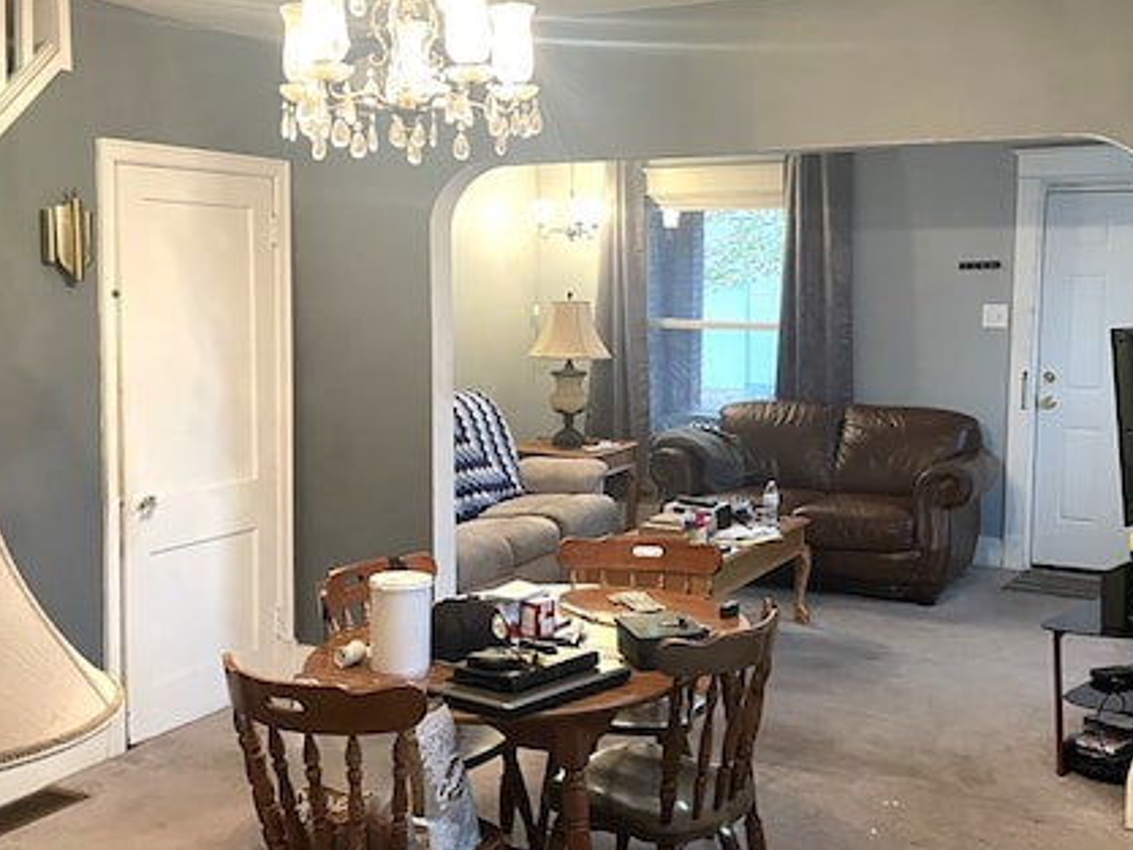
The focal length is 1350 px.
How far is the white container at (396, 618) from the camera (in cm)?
274.4
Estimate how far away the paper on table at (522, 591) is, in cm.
315.4
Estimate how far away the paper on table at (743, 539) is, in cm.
558.4
